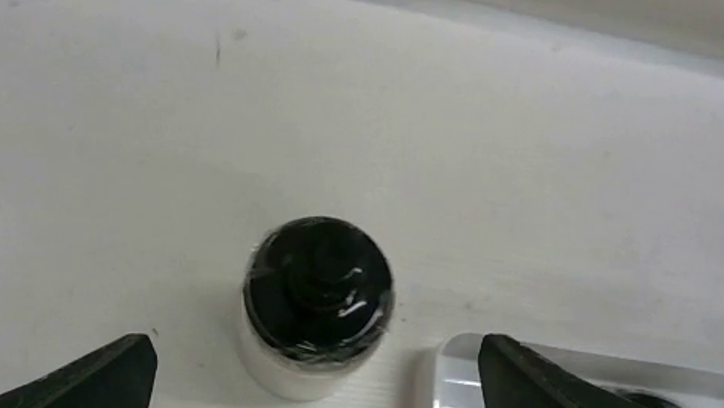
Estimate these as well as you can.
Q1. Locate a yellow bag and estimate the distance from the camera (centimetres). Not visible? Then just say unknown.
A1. unknown

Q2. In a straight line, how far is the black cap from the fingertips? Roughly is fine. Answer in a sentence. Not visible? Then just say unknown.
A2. Measured at the fingertips, my distance to the black cap is 6cm.

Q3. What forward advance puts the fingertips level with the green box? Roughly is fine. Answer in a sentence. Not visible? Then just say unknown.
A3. unknown

